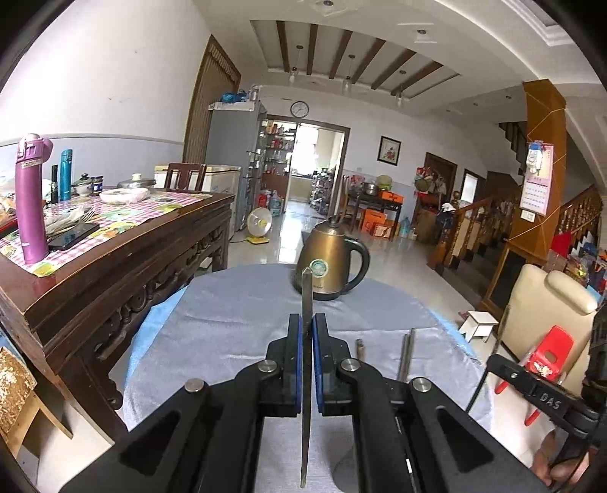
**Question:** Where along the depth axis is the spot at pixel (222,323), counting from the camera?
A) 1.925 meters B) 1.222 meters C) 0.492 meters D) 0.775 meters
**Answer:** C

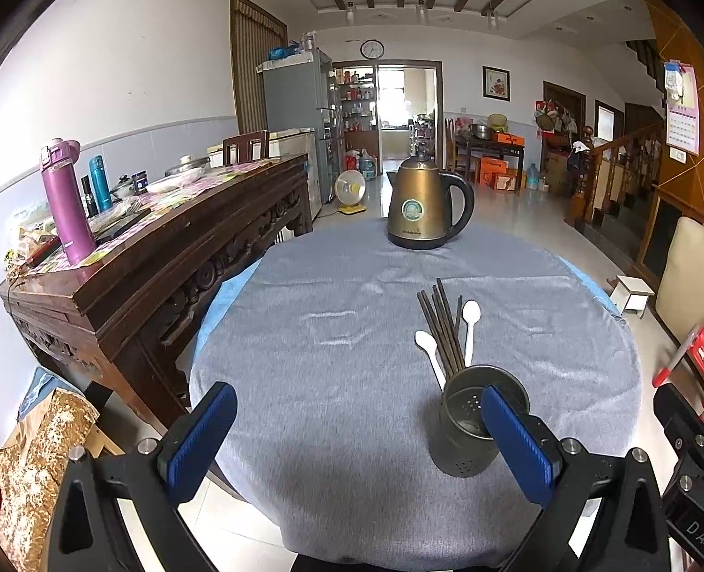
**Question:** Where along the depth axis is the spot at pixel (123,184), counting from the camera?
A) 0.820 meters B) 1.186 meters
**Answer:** A

